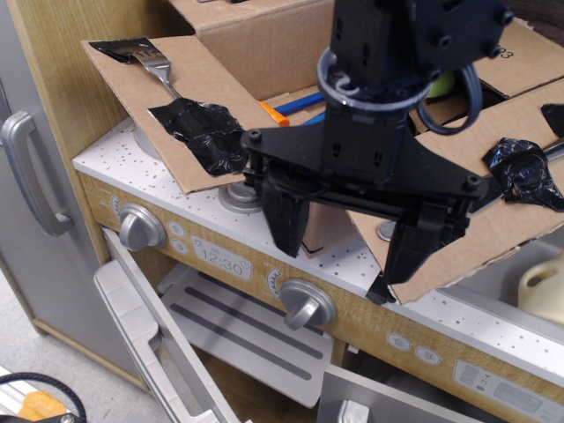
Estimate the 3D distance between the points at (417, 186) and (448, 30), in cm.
7.1
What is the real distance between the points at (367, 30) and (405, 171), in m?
0.07
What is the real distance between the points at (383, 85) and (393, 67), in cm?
0.7
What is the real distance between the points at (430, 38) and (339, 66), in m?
0.04
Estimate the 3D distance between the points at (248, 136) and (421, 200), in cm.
8.0
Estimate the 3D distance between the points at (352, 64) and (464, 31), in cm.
3.6
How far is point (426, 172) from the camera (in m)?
0.22
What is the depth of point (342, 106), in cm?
18.0
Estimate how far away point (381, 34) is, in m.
0.16
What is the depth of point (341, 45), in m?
0.18
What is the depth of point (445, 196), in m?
0.21
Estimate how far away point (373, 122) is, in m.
0.19
